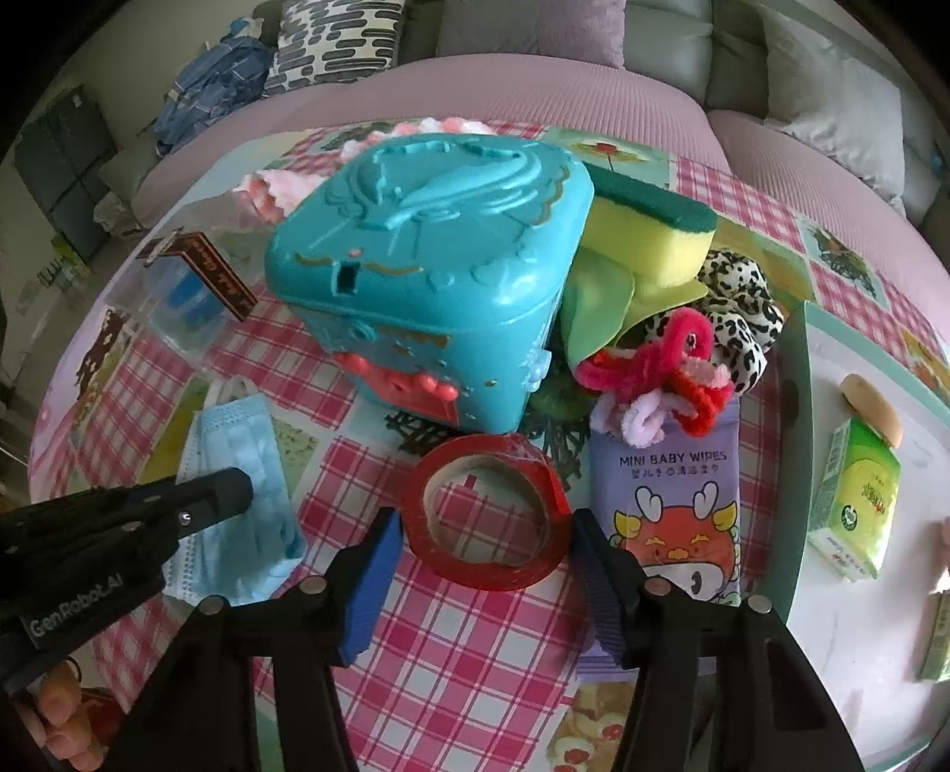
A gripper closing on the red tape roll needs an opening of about 2.2 inches.
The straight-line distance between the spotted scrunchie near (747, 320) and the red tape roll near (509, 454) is 4.4 inches.
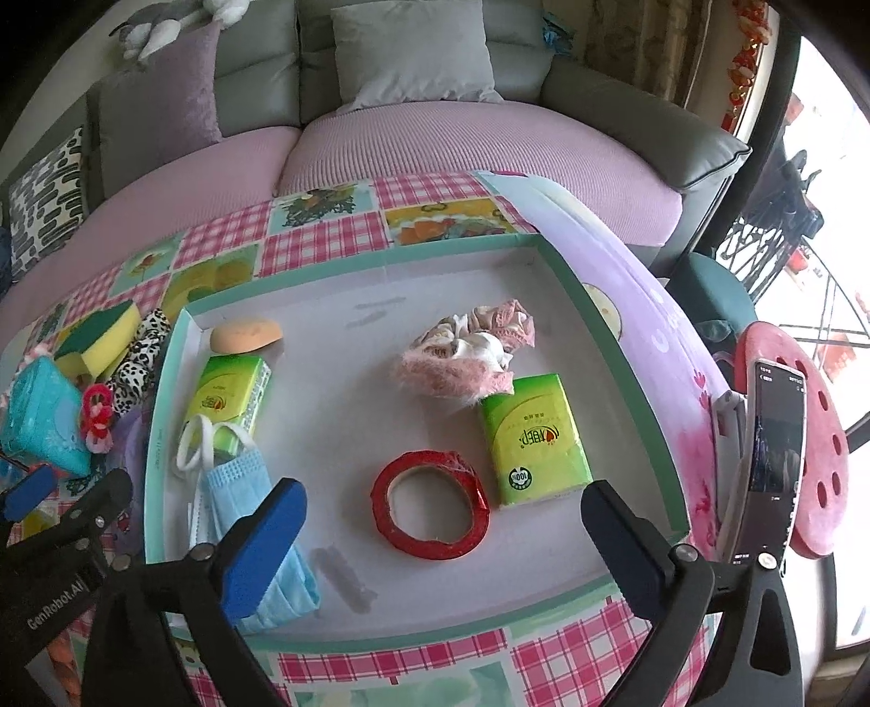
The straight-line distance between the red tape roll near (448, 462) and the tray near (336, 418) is 2.9 inches.
